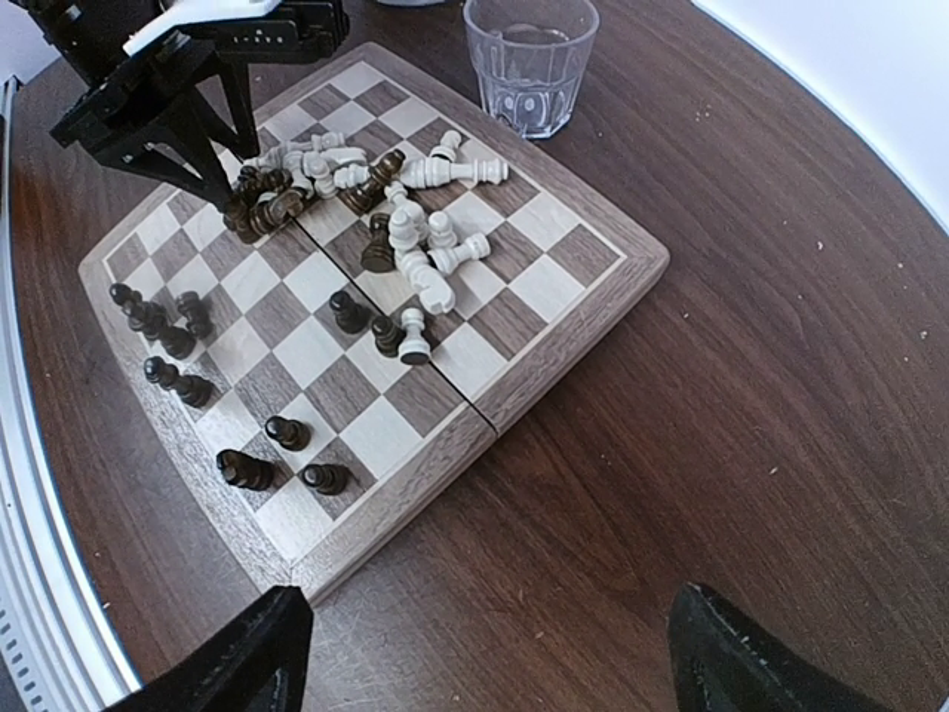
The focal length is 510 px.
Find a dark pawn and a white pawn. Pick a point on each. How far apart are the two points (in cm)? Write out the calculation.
Dark pawn: at (288, 433), depth ≈ 22.1 cm
White pawn: at (412, 349), depth ≈ 23.7 cm
Gap in the image plane ≈ 6.9 cm
Depth gap = 23.7 − 22.1 = 1.6 cm
Straight-line distance = √(gap in the image plane² + depth gap²) = √(6.9² + 1.6²) = 7.1 cm
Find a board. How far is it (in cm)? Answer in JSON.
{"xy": [571, 263], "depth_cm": 27.1}
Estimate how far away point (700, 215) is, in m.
0.31
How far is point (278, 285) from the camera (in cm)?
26.8
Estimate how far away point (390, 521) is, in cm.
22.5
